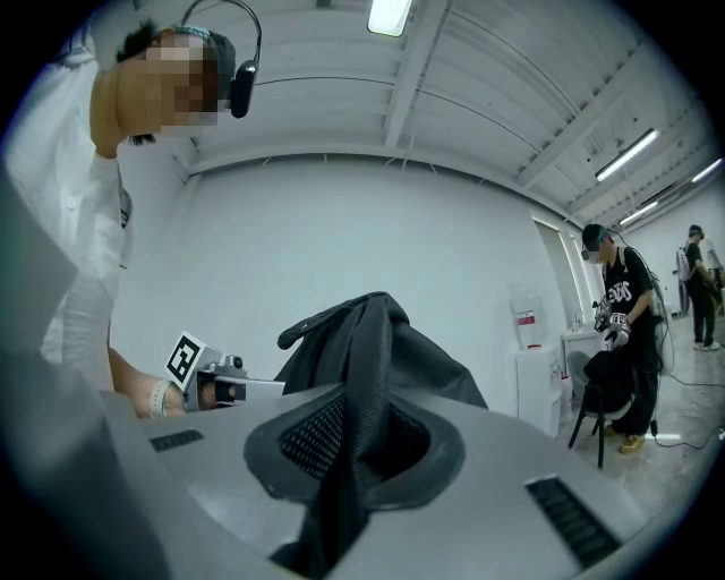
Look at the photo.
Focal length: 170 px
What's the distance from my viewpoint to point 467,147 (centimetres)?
129.5cm
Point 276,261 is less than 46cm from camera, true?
No
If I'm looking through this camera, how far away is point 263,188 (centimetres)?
113.9cm
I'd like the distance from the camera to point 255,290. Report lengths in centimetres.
92.9cm
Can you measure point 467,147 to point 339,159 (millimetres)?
1320mm
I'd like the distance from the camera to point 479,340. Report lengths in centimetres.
106.8cm
